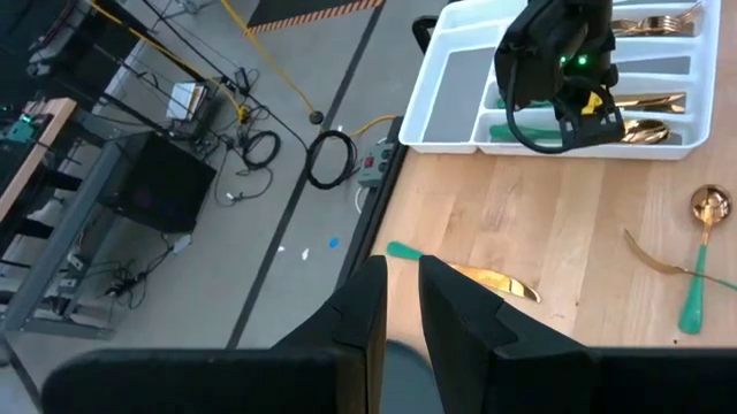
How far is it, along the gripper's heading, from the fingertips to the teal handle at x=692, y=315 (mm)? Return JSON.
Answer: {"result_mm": 220}
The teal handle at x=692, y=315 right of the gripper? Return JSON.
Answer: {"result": true}
